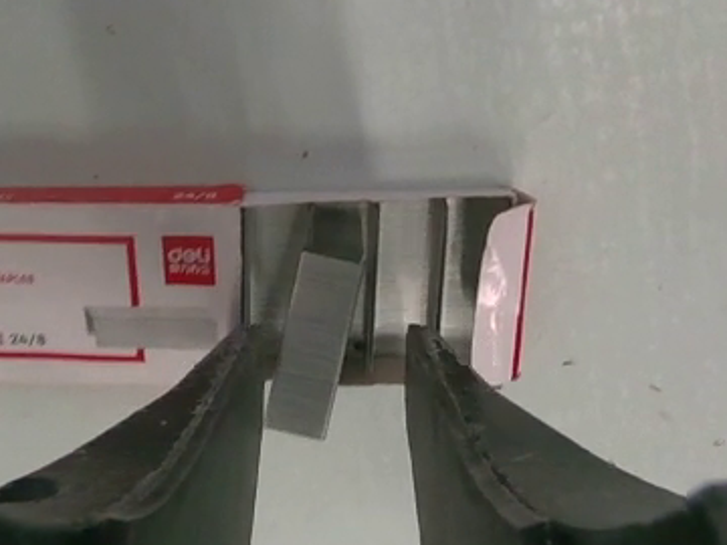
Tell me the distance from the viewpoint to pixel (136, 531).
5.6 cm
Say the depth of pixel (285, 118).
14.6 cm
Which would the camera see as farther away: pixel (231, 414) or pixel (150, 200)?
Pixel (150, 200)
